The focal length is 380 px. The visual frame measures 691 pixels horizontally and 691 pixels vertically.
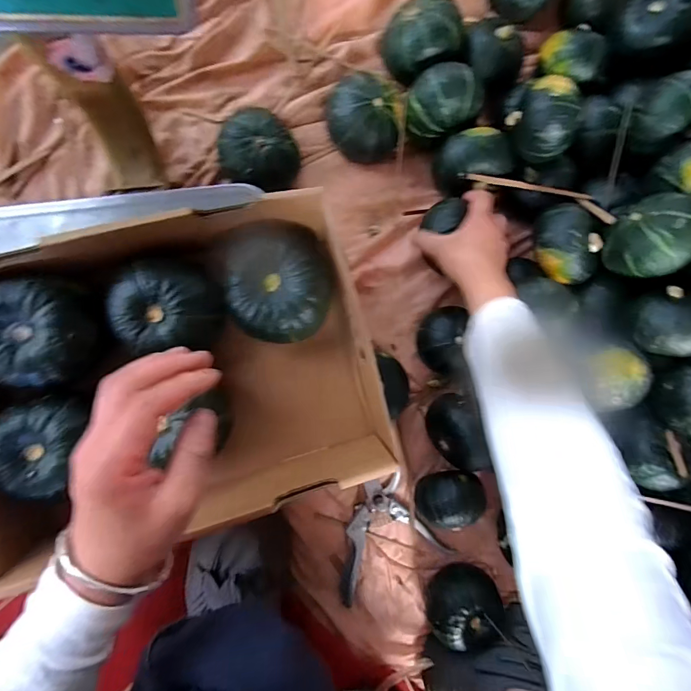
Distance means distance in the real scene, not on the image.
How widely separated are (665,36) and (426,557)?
71.7cm

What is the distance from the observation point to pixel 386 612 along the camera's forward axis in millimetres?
517

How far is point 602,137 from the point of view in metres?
0.464

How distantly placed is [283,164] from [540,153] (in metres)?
0.297

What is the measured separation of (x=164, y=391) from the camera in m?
0.219

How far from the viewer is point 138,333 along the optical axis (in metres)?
0.322

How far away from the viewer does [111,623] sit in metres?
0.221

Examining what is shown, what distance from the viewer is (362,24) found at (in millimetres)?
493

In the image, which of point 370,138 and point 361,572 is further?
point 361,572

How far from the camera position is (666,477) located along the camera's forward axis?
1.406 ft

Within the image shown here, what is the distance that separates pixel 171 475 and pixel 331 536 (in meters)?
0.369

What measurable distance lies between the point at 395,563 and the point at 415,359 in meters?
0.286

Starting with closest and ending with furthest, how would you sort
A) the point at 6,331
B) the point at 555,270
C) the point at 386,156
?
the point at 6,331
the point at 555,270
the point at 386,156

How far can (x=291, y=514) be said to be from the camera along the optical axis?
0.505 meters

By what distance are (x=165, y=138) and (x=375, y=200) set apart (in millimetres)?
266

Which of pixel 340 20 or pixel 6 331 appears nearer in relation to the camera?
pixel 6 331

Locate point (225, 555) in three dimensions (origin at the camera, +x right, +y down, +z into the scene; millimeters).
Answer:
(-142, 249, 452)

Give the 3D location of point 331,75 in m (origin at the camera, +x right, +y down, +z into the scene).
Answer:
(-0.017, -0.343, 0.479)

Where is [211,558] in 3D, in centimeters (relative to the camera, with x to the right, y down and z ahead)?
(-15.8, 25.2, 44.9)

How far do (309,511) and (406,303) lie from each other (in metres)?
0.314

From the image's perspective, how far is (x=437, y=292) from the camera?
1.703ft

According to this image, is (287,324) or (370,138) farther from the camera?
(370,138)

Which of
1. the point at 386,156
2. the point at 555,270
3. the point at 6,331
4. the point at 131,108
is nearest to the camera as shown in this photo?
the point at 6,331
